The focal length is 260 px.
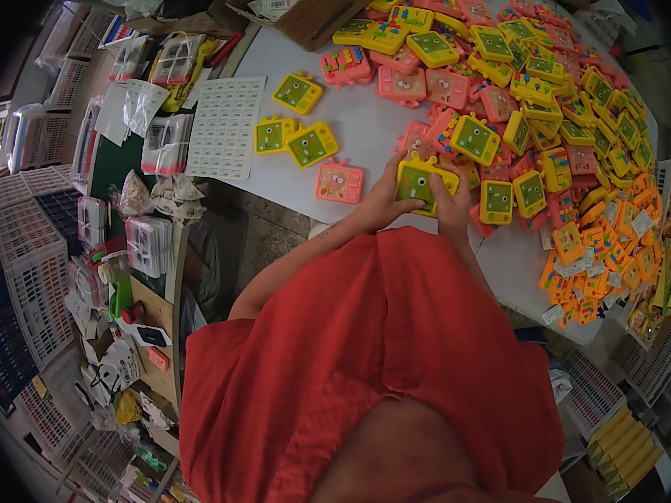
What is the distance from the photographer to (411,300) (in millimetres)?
242

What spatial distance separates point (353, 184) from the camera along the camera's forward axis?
57.4 centimetres

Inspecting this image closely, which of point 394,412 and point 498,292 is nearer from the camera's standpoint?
point 394,412

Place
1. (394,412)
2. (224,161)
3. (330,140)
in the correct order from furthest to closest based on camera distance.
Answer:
(224,161) > (330,140) > (394,412)

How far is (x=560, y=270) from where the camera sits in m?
0.506

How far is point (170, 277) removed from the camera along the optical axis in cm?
74.1

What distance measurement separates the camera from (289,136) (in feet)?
1.729

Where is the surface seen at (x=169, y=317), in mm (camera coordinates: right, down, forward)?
(-615, 235, 778)

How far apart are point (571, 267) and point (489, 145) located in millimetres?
431

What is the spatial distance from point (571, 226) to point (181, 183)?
111.1 centimetres

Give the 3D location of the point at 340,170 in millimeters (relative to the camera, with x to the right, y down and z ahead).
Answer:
(9, -186, 569)

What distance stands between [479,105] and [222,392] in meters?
0.684

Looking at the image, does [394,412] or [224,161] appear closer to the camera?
[394,412]

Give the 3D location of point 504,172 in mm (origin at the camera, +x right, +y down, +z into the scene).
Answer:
(409, -199, 510)

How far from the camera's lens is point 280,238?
4.637ft

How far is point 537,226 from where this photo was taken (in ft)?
1.738

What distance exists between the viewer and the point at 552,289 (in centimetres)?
53.8

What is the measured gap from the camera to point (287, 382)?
18.1 centimetres

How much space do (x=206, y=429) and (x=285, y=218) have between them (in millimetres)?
1278

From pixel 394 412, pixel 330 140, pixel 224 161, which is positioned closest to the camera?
pixel 394 412

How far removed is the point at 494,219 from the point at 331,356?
524 mm

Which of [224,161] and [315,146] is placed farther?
[224,161]

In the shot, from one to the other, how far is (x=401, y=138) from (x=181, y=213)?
25.05 inches
